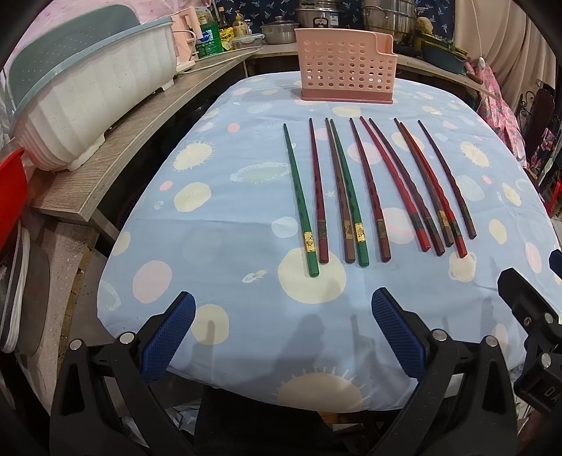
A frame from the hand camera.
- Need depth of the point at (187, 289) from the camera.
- 0.171 m
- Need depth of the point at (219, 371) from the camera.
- 0.131 m
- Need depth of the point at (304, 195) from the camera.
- 0.218 m
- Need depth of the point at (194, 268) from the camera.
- 0.183 m
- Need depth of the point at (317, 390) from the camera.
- 0.117 m
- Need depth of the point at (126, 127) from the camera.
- 0.278 m
